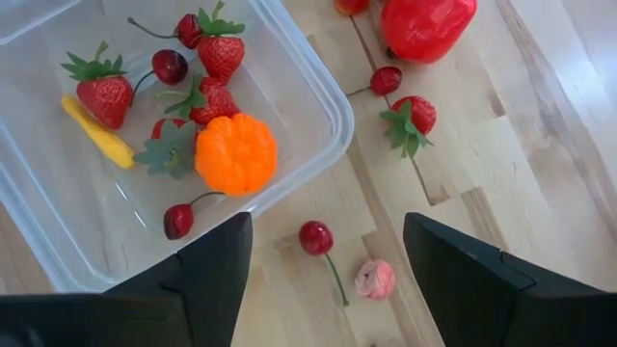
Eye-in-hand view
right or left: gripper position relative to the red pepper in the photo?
Left
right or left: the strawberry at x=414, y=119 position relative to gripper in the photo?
Right
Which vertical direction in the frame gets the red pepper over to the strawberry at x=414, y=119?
Down
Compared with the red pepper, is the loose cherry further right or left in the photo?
Left
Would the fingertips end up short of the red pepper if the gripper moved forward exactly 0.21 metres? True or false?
False
